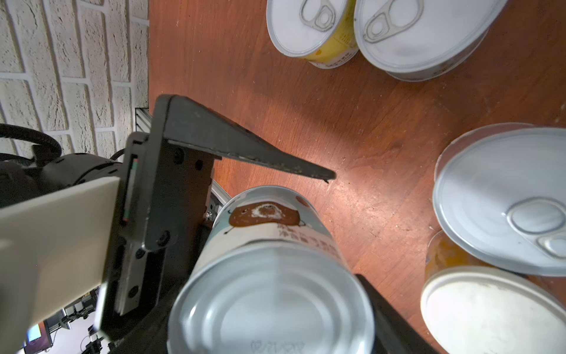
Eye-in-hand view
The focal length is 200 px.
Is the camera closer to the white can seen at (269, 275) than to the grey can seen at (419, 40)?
yes
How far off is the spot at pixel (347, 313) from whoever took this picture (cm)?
6.9 cm
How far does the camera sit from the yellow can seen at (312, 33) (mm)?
159 mm
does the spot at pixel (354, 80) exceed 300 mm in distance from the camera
no
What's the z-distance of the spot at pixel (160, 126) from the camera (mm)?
90 mm
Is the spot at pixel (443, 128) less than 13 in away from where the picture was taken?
yes
